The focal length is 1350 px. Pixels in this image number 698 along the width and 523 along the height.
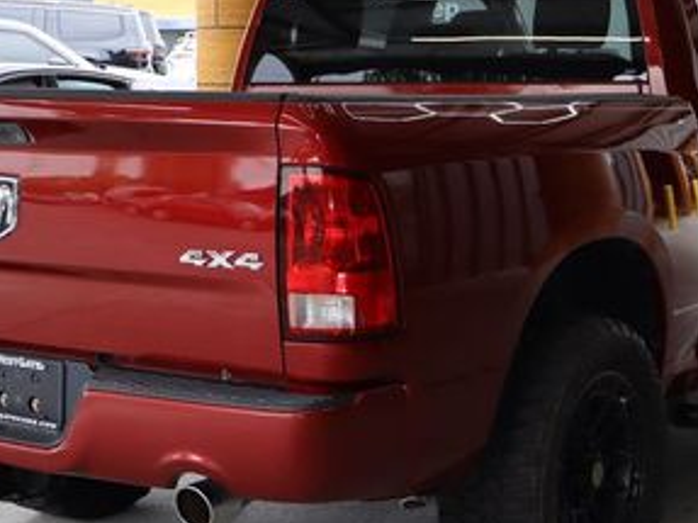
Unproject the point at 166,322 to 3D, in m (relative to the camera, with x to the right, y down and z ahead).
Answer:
(-0.38, 0.13, 2.84)

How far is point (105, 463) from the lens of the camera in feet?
9.64

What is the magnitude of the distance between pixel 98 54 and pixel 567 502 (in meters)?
16.2

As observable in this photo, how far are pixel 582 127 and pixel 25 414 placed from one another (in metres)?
1.49

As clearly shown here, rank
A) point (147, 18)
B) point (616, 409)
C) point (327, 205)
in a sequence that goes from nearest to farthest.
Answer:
point (327, 205)
point (616, 409)
point (147, 18)

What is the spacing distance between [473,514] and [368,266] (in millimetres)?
867

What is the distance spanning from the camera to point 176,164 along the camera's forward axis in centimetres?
278

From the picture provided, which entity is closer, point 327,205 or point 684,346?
point 327,205

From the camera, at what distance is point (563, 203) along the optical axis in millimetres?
3186

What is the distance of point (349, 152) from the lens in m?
2.63

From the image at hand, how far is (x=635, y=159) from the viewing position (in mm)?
3492

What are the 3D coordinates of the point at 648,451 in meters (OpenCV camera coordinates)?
(0.80, 0.50, 3.61)

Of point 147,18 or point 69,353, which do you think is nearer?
point 69,353

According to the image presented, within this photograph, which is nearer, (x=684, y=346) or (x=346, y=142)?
(x=346, y=142)

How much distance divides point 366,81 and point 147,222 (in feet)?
5.81

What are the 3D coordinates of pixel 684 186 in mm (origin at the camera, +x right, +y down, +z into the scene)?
(931, -209, 3726)

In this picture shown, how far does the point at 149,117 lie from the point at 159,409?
2.00ft

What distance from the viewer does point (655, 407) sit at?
11.8 ft

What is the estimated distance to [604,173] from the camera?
11.0 ft

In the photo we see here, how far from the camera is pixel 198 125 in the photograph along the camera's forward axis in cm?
276

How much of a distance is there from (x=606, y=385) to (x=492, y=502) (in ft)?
1.56

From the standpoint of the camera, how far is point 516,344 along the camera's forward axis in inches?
123

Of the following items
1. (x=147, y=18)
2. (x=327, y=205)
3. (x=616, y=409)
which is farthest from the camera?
(x=147, y=18)
